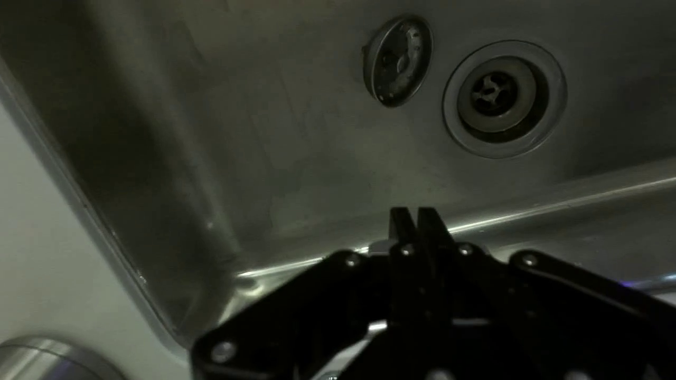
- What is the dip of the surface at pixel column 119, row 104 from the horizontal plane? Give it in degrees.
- 79 deg
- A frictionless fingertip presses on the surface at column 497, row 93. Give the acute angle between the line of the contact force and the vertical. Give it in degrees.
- 1 deg
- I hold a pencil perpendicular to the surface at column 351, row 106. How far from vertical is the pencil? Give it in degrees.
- 3 deg
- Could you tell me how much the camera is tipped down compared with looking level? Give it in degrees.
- 65 deg
